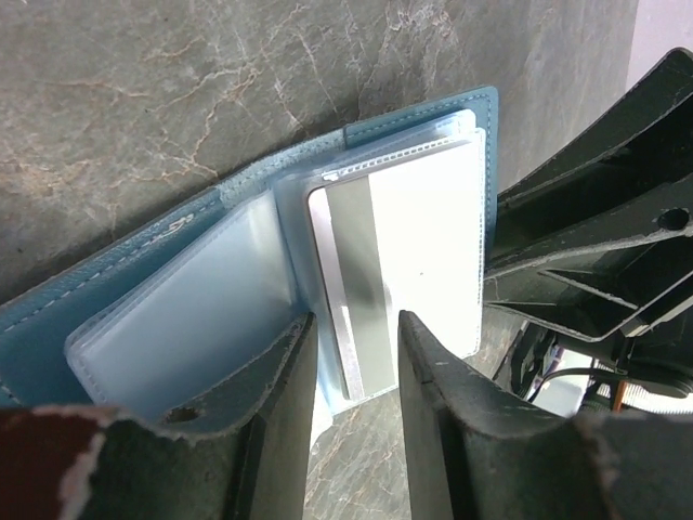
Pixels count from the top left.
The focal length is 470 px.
[request] Distance of the point at (364,463) from the lens (cm)? Return JSON.
[reply] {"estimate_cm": 21.6}
[request] what is distance between the point at (370,356) and the point at (277,415)
(in cm) Return JSON.
[reply] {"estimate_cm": 8.3}
[request] Which is nearer to us in this shot, the point at (587,267) or the point at (373,31)? Return JSON.
[reply] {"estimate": "point at (373,31)"}
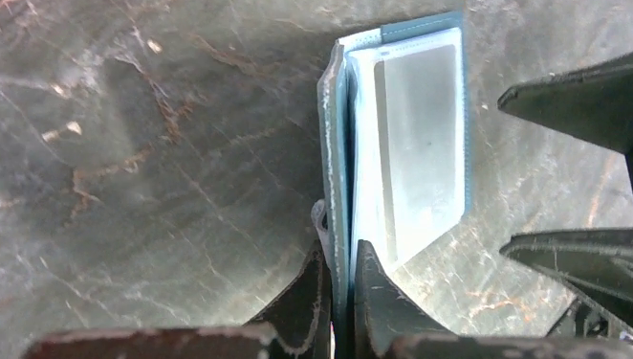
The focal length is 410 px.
[request] Distance of the point at (404,265) from the lens (cm)? Return JSON.
[reply] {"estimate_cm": 20.6}
[request] what is distance between the point at (381,321) and the point at (38,97)
(in cm) Return JSON.
[reply] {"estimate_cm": 10.2}
[request] Which is nearer to us in this shot, the point at (381,321) or the point at (305,28)? Return JSON.
[reply] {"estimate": "point at (381,321)"}
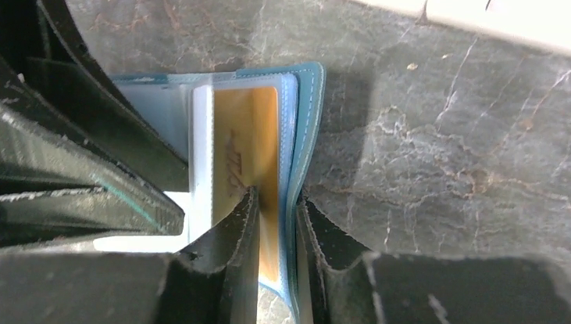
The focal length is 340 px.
[request] Distance of the point at (340,76) from the lens (cm)? Return JSON.
[reply] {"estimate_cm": 14.3}
[request] what is distance between the point at (123,202) and the point at (144,60)
(in cm) Return JSON.
[reply] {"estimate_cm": 9.3}
[request] Which is nearer to us in this shot, the point at (235,177) or the point at (444,77)? Return JSON.
[reply] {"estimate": "point at (444,77)"}
